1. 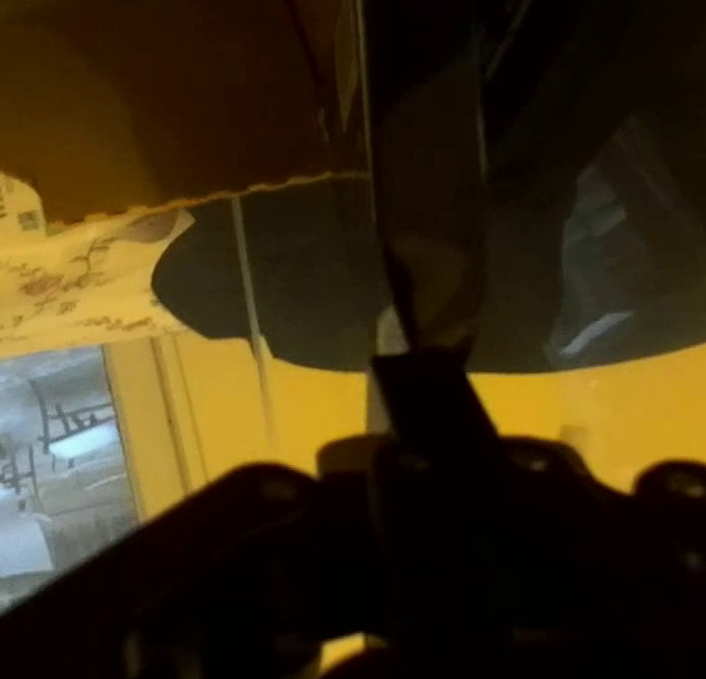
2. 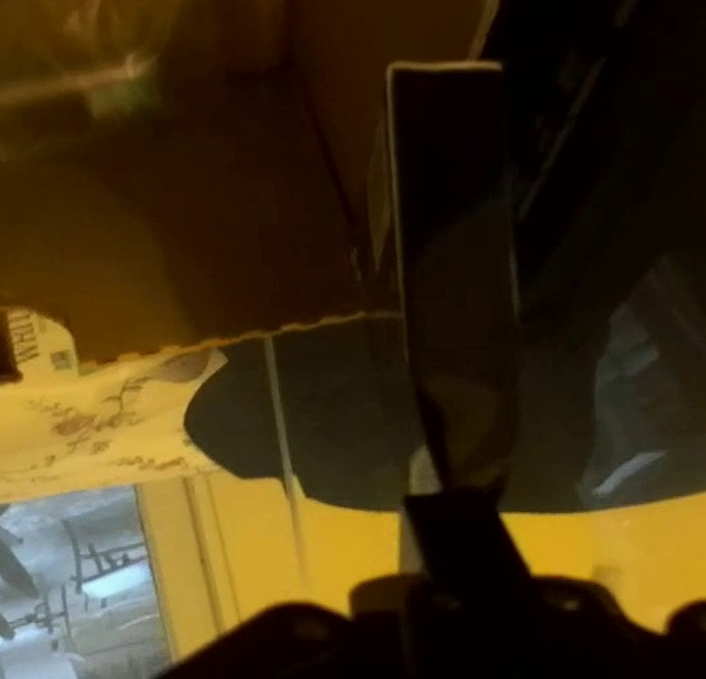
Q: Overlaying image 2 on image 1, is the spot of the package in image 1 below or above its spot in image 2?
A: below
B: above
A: B: above
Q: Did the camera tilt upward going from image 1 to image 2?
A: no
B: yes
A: B: yes
